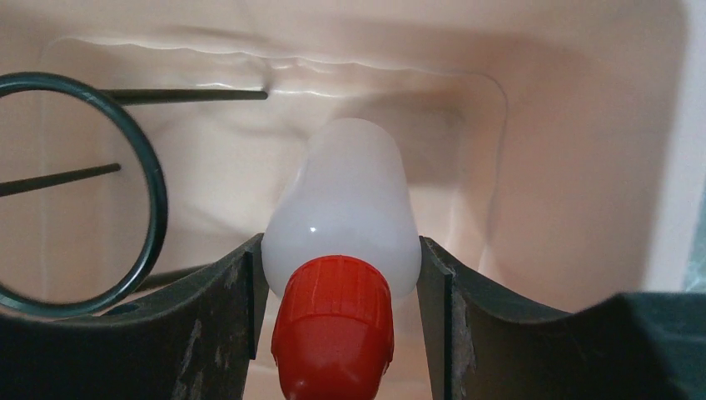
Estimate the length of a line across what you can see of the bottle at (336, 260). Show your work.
Actual span ≈ 5.5 cm
Opposite edges: (264, 268), (420, 252)
Span in the image = √((420 − 264)² + (268 − 252)²) = 157 px
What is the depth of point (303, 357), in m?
0.085
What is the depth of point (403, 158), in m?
0.231
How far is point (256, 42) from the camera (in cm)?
18.2
